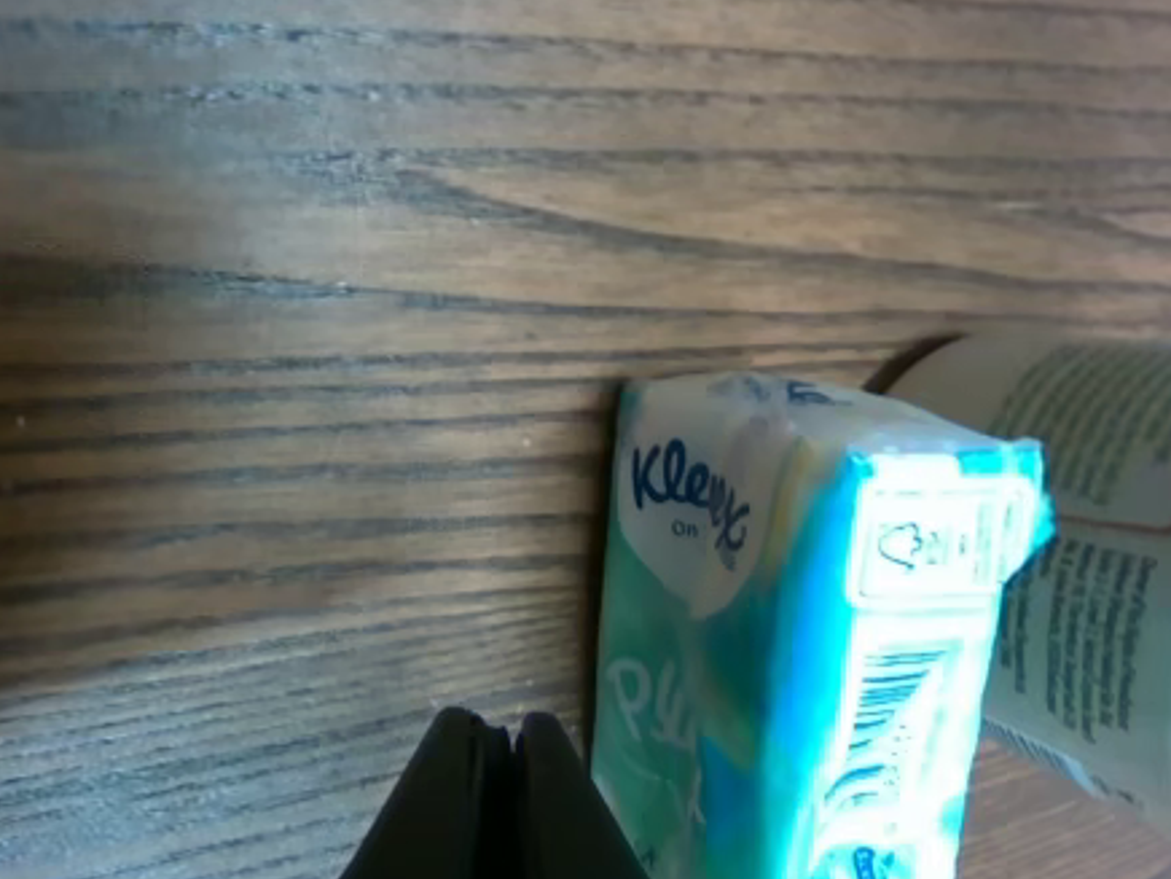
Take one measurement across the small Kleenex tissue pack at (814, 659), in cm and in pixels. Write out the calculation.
Real size ≈ 5.0 cm
Opposite edges: (599, 640), (984, 674)
Size in pixels = √((984 - 599)² + (674 - 640)²) = 386 px
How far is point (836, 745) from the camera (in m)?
0.089
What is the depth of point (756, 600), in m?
0.092
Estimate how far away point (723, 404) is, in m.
0.104
